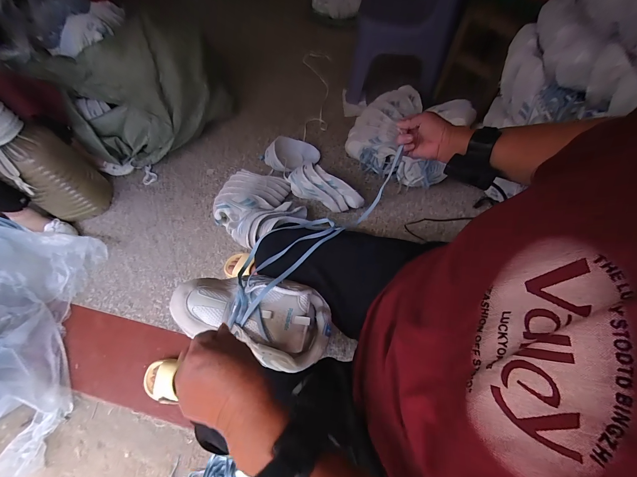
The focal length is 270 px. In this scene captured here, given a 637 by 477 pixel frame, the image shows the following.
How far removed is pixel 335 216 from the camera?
992 millimetres

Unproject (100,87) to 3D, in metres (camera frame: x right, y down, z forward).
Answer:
(-0.822, -0.571, 1.011)

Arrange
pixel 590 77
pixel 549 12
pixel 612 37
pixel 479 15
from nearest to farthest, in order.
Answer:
1. pixel 612 37
2. pixel 590 77
3. pixel 549 12
4. pixel 479 15

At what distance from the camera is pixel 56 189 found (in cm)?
90.1

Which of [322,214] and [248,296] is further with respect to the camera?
[322,214]

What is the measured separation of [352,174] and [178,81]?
74.9 centimetres

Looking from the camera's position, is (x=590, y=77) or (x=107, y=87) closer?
(x=590, y=77)

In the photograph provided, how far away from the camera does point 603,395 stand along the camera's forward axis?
13.9 cm

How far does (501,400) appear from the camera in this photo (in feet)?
0.564

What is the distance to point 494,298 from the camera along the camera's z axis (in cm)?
21.8

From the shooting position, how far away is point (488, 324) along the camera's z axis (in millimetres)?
215

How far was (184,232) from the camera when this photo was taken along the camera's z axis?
0.988 m

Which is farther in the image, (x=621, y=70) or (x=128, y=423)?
(x=128, y=423)

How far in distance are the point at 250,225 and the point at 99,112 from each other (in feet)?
2.623

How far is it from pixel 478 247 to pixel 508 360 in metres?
0.119

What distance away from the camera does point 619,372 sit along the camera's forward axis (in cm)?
13.7

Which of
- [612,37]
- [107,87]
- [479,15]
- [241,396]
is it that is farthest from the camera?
[107,87]

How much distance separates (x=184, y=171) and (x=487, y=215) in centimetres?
116.0

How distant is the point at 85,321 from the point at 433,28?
1.648 m

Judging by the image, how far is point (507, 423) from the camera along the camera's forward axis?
0.540 ft

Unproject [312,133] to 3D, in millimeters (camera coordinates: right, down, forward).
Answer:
(-28, -459, 1173)

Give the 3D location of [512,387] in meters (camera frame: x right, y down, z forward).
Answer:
(0.122, 0.094, 0.169)

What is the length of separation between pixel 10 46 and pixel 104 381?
138.4 centimetres
